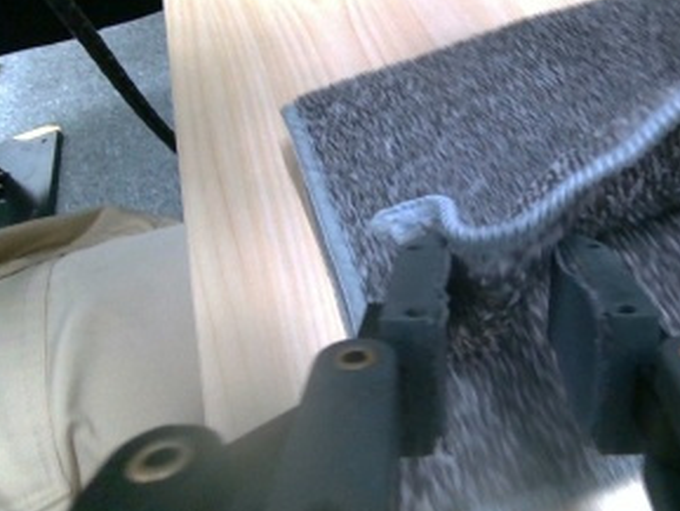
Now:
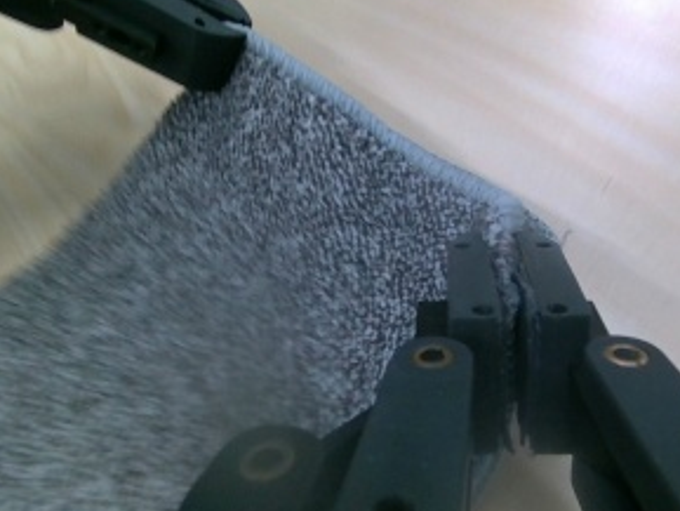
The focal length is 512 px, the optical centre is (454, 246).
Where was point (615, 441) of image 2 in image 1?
on the gripper
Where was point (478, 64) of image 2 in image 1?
out of view
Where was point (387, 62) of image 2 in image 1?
out of view
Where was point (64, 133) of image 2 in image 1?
out of view
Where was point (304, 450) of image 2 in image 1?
on the gripper
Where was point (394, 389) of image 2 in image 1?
on the gripper
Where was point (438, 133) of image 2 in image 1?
out of view
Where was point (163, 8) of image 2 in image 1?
out of view
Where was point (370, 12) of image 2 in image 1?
out of view
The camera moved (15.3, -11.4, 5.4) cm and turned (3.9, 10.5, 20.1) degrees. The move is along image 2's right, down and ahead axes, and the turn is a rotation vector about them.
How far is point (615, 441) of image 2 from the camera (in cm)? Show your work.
Match in image 1: it moves with the camera, so can't triangulate
Depth by eye: about 5.8 cm
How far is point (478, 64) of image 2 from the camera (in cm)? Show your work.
Match in image 1: out of view, so can't triangulate
Depth by eye: about 18.8 cm
